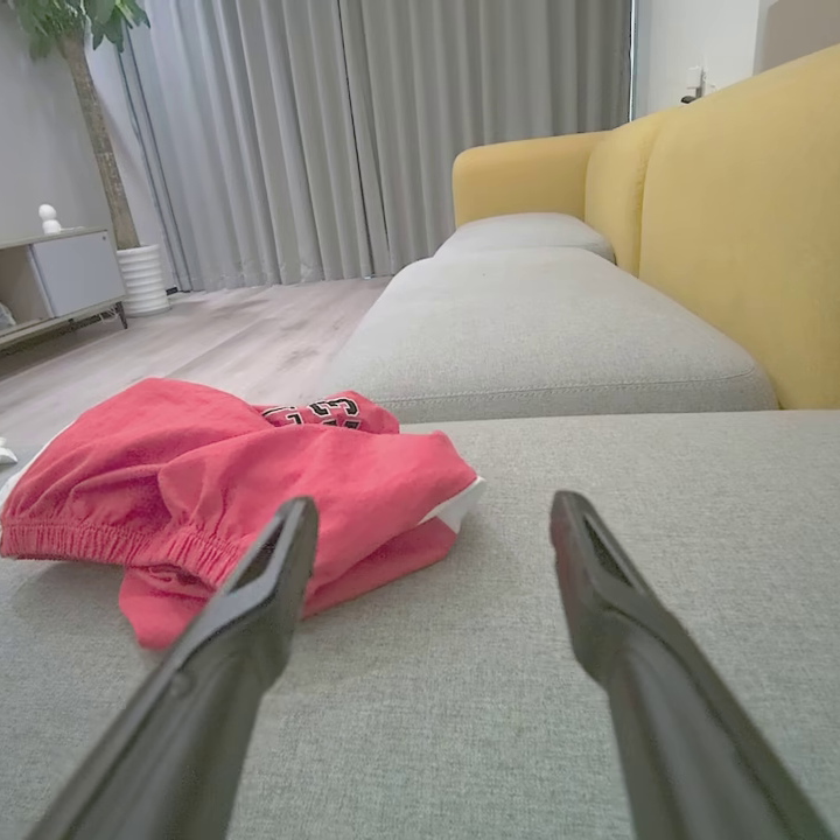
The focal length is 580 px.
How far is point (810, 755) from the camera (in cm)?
18.7
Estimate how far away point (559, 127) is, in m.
3.284
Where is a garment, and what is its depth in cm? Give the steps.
Location: (158, 485)
Opposite edges: (1, 548), (451, 446)
Span in pixels = sqrt((451 - 1)^2 + (548 - 446)^2) = 461 px
Real span ≈ 22.9 cm
Distance = focal length * real span / span in pixels = 580 * 22.9 / 461 = 28.8 cm
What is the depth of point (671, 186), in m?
1.202
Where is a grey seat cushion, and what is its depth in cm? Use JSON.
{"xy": [510, 334], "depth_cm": 75.4}
